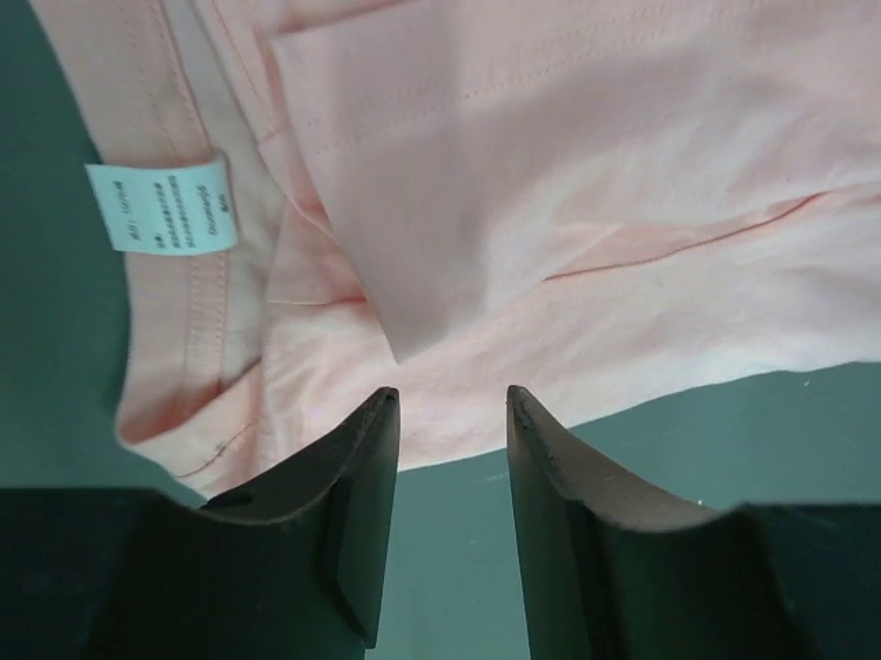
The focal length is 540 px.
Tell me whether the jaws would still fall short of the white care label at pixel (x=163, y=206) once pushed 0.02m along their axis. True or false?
true

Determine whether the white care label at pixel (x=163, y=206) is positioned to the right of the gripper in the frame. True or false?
false

